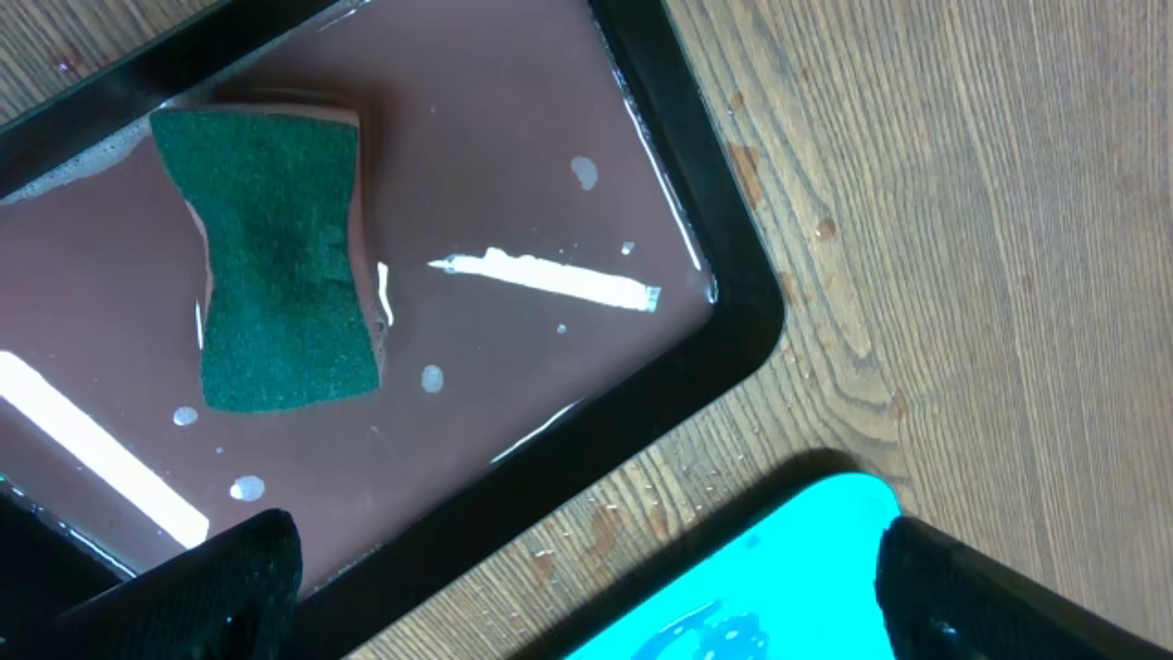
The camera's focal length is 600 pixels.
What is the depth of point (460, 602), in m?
0.28
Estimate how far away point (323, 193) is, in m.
0.18
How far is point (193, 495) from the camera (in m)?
0.22
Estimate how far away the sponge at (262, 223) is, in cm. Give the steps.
Actual size ≈ 9.0 cm
Endpoints: (253, 112), (278, 409)
Size in pixels = √((278 − 253)² + (409 − 112)²) = 298 px
Depth = focal length × actual size ÷ size in pixels = 600 × 9.0 ÷ 298 = 18.1 cm
